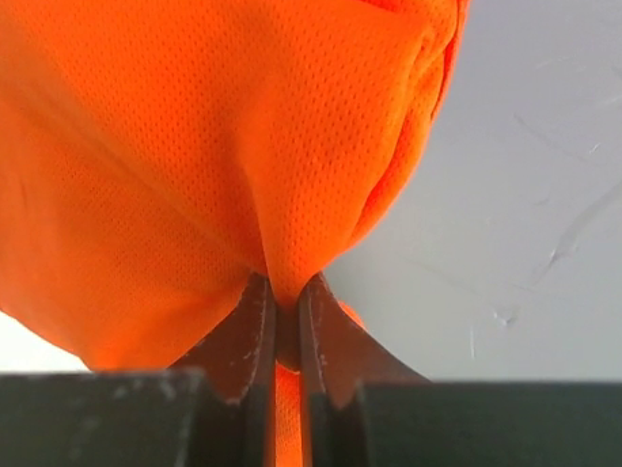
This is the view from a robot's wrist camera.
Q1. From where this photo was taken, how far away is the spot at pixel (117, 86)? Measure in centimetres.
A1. 12.3cm

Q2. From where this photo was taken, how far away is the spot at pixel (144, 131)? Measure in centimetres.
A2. 12.7cm

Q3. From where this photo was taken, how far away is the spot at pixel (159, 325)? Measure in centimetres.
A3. 16.4cm

